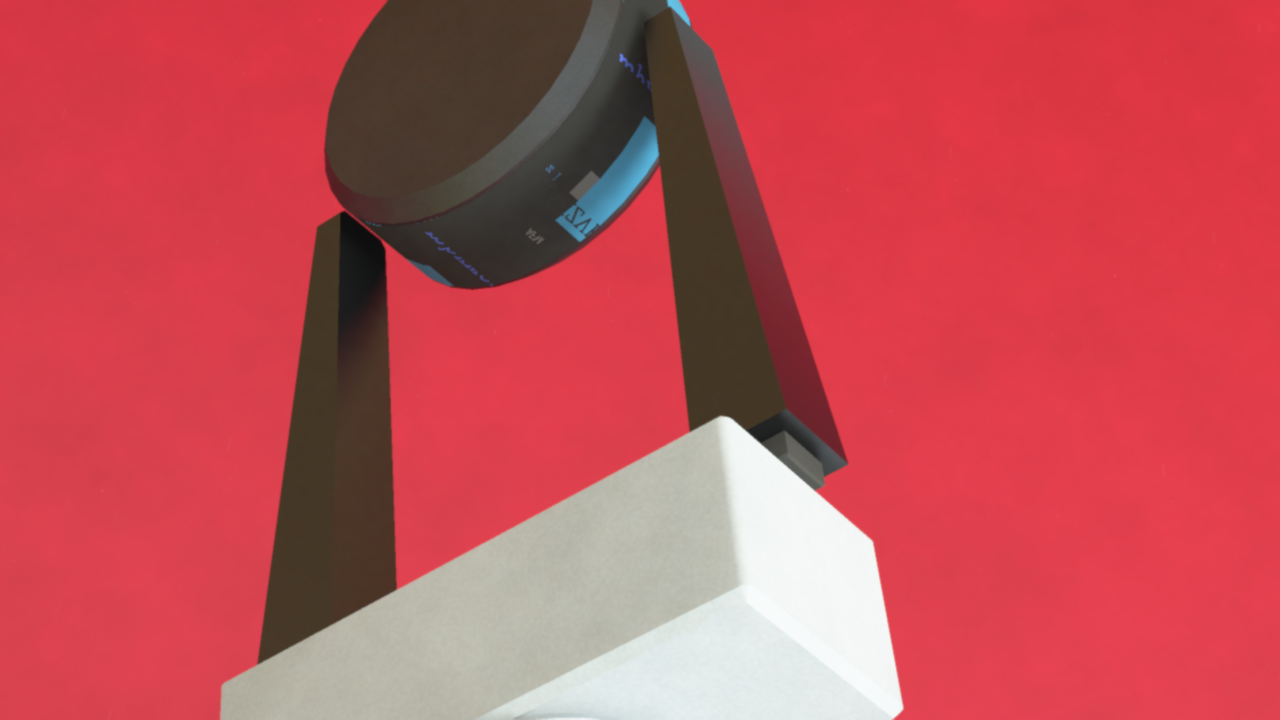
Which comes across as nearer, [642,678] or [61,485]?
[642,678]

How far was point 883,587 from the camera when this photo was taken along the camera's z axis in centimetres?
127.5

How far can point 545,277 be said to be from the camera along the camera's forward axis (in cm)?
133.8

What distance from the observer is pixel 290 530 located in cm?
50.1

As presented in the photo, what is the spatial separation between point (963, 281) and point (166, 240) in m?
0.44

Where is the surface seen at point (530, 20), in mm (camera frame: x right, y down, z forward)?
(-24, -73, 531)

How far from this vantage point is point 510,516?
1.27 metres

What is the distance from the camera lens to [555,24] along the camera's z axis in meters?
0.52

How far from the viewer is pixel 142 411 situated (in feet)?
4.17

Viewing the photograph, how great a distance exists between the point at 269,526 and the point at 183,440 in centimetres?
6.6

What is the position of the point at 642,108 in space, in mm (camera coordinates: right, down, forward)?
(1, -53, 524)

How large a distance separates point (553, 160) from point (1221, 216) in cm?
96.4

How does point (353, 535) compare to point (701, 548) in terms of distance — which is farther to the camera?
point (353, 535)

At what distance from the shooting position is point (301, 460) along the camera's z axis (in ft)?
1.68

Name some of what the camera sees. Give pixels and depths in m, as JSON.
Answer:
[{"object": "can", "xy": [494, 130], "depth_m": 0.517}]

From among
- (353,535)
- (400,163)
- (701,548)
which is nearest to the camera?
(701,548)

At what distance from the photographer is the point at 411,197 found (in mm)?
524

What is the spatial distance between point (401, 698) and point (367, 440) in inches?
3.93
